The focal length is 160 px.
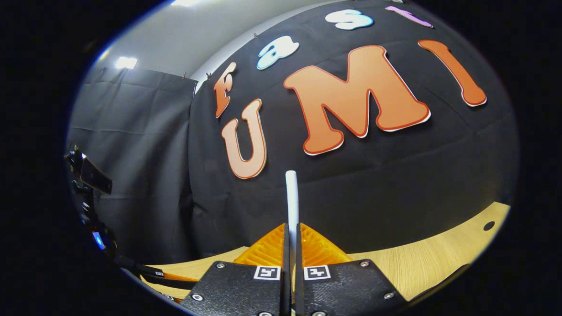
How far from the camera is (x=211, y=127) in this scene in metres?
0.808

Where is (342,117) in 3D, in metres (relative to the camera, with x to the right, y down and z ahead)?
(0.153, -0.116, 0.353)

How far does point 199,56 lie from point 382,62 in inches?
86.67

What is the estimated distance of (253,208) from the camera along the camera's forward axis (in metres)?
0.575

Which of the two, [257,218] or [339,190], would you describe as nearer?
[339,190]

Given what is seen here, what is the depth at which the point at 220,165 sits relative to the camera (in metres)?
0.732

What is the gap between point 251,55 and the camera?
0.624 metres

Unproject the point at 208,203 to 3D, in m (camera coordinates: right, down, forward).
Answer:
(-0.414, 0.288, 0.762)

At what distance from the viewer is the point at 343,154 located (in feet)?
1.182

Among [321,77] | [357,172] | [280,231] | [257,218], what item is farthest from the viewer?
[257,218]

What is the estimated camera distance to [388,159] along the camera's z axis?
11.37 inches

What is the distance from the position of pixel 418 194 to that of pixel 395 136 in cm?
16.6

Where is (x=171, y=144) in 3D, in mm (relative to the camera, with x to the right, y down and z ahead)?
(-706, -97, 798)

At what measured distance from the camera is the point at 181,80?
2.873 ft

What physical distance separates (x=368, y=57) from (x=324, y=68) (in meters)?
0.144

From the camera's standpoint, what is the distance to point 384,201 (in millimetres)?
289

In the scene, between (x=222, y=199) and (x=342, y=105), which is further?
(x=222, y=199)

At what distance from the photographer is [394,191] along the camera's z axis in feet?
0.904

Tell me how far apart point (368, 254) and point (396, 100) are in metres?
0.454

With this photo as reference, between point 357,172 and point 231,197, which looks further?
point 231,197

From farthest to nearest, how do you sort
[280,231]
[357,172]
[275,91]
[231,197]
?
[231,197] > [275,91] > [357,172] > [280,231]

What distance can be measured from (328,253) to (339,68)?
18.33 inches

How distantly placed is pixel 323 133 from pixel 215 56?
1880mm
